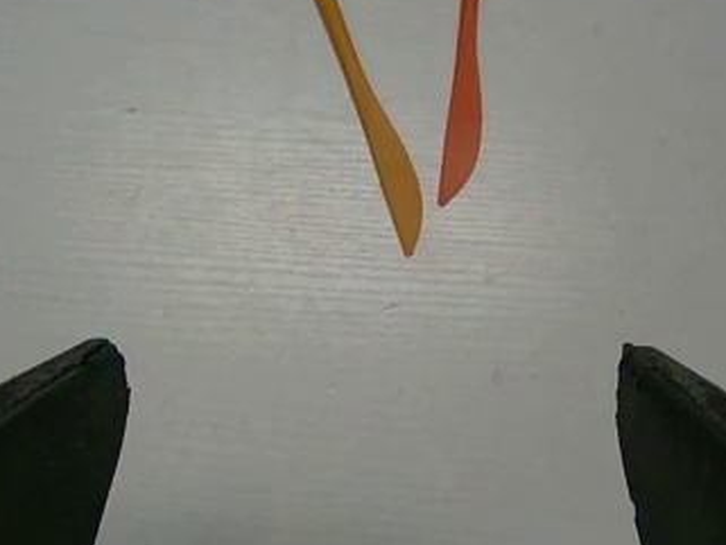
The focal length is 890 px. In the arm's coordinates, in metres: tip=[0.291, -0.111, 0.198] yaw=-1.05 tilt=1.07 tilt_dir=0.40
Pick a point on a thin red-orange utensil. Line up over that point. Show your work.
Thin red-orange utensil: at (464, 114)
Going straight down, the gripper lands at: (286, 396)
Gap right in the picture: about 0.068 m
Gap up in the picture: about 0.112 m
Picture right, in the arm's axes = (cos(yaw), sin(yaw)) = (cos(-1.05), sin(-1.05)) = (0.498, -0.867)
Picture up, in the arm's axes = (-sin(yaw), cos(yaw)) = (0.867, 0.498)
Move = gap right * picture right + gap up * picture up = 0.068 * (0.498, -0.867) + 0.112 * (0.867, 0.498) = (0.131, -0.003) m
New position = tip + move = (0.291, -0.111) + (0.131, -0.003) = (0.422, -0.114) m
Length of the move = sqrt(0.131^2 + (-0.003)^2) = 0.131 m
Lined up to begin with (within 0.02 m)? 0.131 >= 0.02, so no
